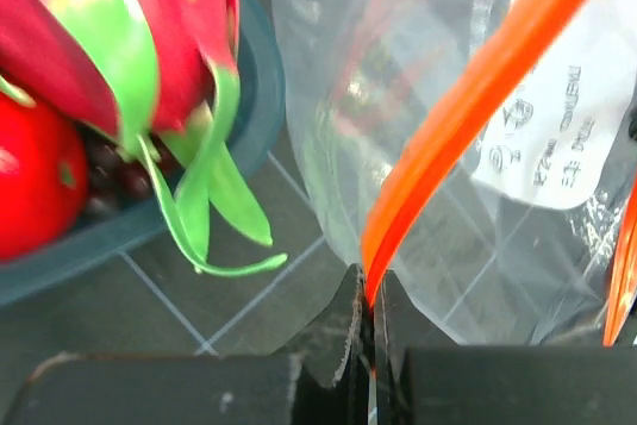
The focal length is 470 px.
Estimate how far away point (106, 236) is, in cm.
18.9
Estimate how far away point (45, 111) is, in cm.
16.8
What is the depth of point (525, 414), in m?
0.03
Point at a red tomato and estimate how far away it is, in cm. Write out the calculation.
Pixel: (43, 162)
Edge pixels: (44, 105), (44, 244)
Apparent size = 244 − 105 = 139 px
Actual size ≈ 5.3 cm
Distance = focal length × actual size ÷ apparent size = 470 × 5.3 ÷ 139 = 17.9 cm
